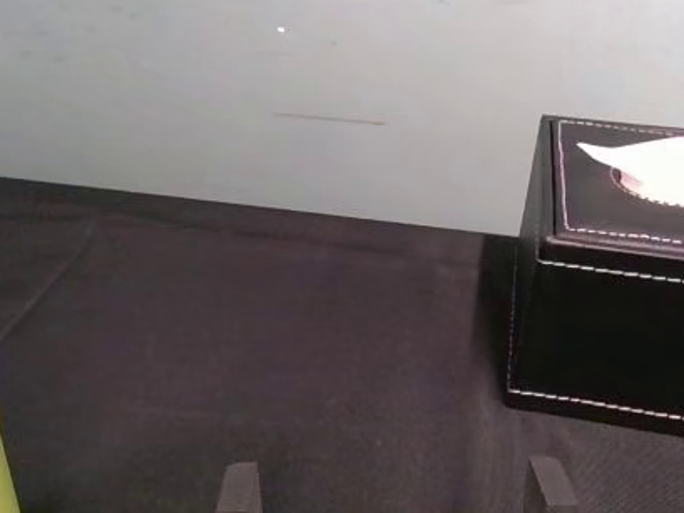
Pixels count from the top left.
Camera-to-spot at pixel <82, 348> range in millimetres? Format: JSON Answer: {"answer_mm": 341}
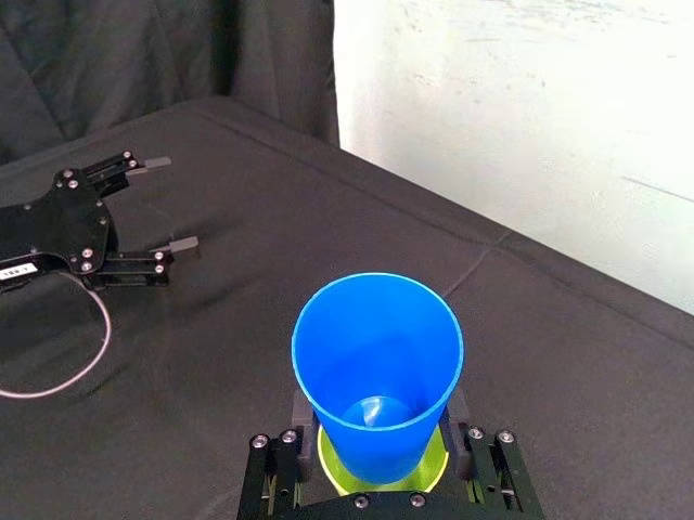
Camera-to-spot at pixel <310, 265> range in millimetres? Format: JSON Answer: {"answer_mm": 421}
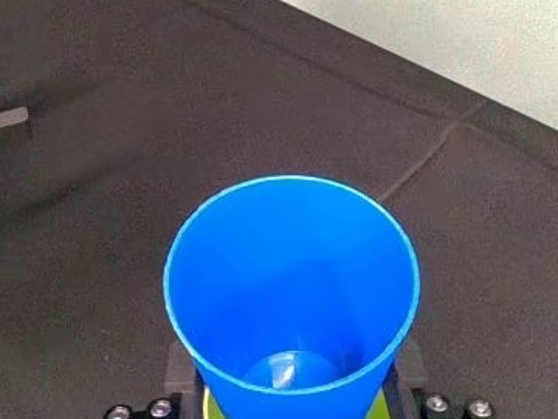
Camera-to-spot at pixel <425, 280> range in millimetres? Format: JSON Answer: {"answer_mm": 338}
